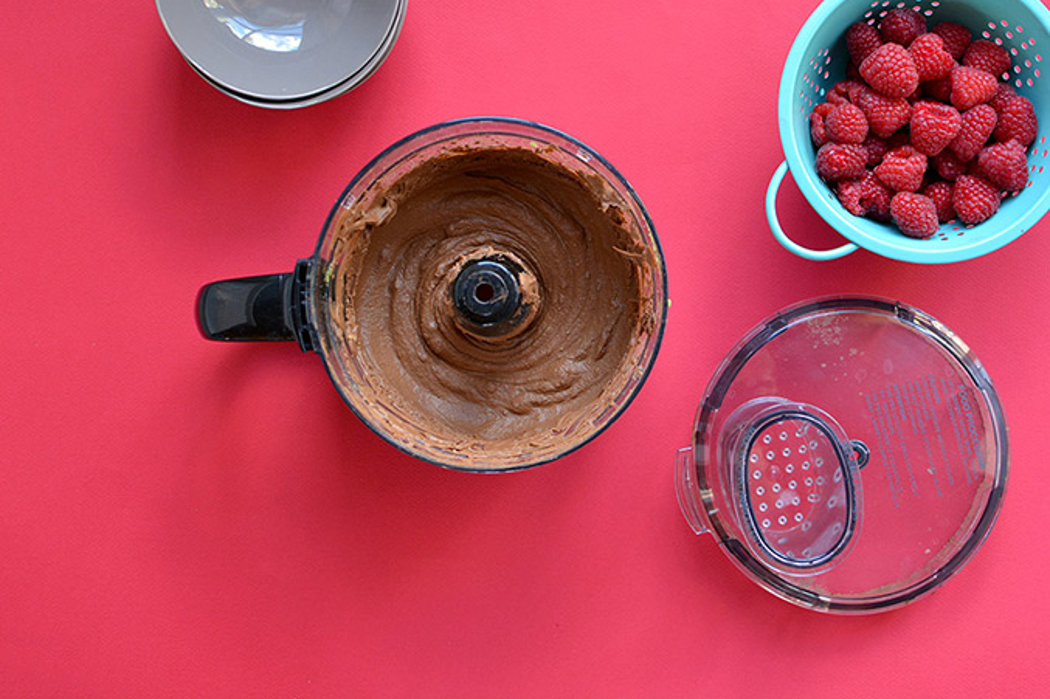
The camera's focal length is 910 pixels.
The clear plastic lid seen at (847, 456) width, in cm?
The clear plastic lid seen at (847, 456): about 16.8 cm.

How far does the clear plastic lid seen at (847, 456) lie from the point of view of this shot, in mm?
Somewhere near 437 mm.

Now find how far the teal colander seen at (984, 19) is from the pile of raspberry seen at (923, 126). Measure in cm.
The distance is about 6.9 cm.

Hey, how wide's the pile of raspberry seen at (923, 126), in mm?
About 105 mm across.

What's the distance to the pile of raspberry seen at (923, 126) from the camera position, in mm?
Its depth is about 421 mm.

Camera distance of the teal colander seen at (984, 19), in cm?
44.1 cm or so.

